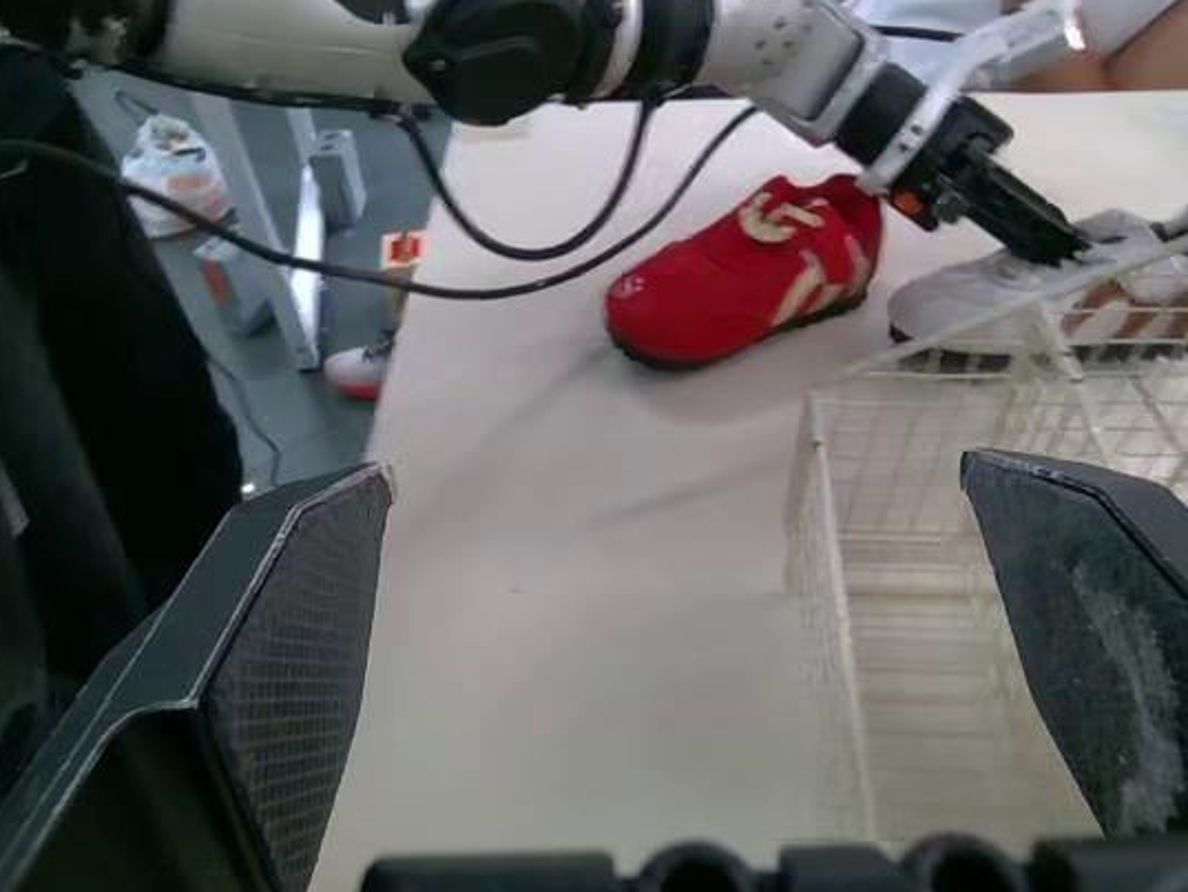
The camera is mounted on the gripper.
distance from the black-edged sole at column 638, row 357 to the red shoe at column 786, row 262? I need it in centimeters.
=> Around 9 cm, point to point.
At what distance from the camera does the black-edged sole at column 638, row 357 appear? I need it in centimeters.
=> It's 43 cm away.
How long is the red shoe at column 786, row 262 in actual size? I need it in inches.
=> close to 6 in
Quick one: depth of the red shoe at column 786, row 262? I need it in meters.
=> Maybe 0.42 m.
